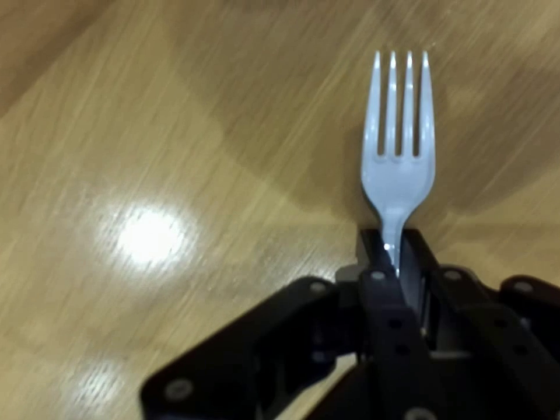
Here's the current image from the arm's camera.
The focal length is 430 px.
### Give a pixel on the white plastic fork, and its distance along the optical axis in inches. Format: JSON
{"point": [398, 178], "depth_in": 6.3}

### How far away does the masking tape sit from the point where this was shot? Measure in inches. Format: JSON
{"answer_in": null}

